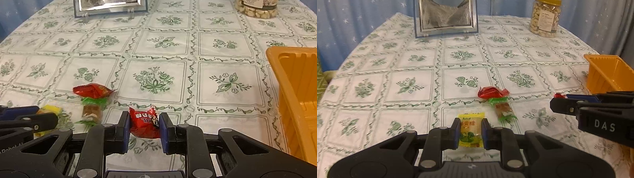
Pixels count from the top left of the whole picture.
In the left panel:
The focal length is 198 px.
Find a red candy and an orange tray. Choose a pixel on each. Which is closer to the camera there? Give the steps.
Red candy: at (145, 122), depth ≈ 13.0 cm
Orange tray: at (303, 87), depth ≈ 17.5 cm
Comparison: 13.0 < 17.5
Closer to the camera: red candy
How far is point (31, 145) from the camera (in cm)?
7.1
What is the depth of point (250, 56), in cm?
26.2
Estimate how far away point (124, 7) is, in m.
0.41
